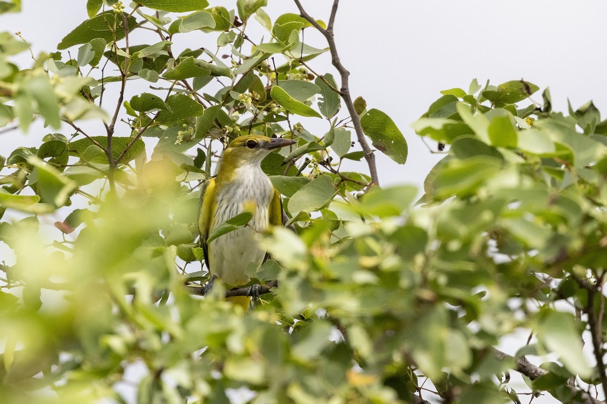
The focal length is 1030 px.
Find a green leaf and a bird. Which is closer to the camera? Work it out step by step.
Green leaf: at (97, 30), depth ≈ 68.9 cm
Bird: at (234, 201), depth ≈ 85.7 cm
Comparison: 68.9 < 85.7
Answer: green leaf
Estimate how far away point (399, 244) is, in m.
0.432
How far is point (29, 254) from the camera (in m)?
0.421
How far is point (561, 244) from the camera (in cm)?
44.2
